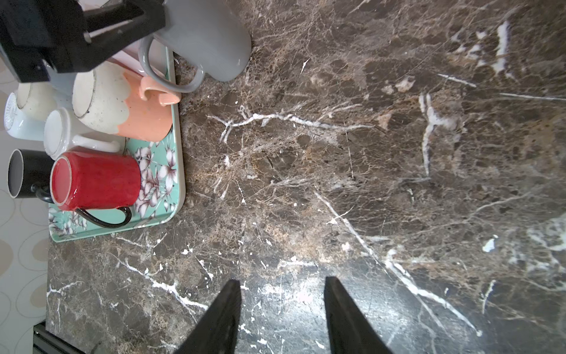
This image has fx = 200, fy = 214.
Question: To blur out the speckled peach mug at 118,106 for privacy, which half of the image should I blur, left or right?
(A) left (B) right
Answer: A

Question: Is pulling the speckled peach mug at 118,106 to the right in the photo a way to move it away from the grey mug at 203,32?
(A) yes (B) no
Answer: B

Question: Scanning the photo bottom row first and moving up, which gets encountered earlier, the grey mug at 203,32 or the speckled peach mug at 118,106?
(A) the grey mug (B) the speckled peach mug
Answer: B

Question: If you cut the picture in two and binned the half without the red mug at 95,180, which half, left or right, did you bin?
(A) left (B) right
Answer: B

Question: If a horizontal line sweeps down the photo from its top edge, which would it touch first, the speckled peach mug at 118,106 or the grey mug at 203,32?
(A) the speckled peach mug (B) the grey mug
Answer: B

